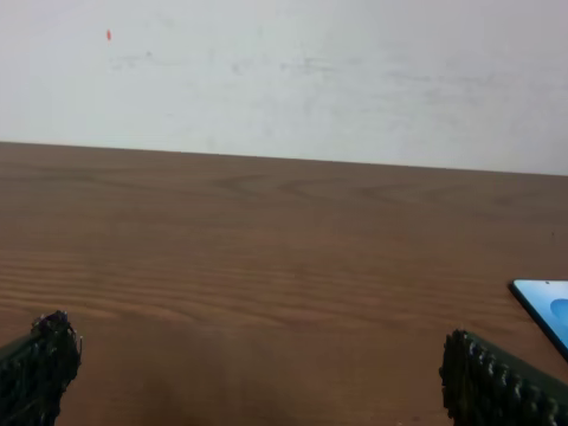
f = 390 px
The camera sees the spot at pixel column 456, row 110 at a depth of 60.8 cm.
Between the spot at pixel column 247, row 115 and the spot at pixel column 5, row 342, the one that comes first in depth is the spot at pixel column 5, row 342.
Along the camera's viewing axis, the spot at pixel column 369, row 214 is 49.4 cm out.
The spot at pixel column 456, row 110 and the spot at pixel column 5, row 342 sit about 63.3 cm from each other.
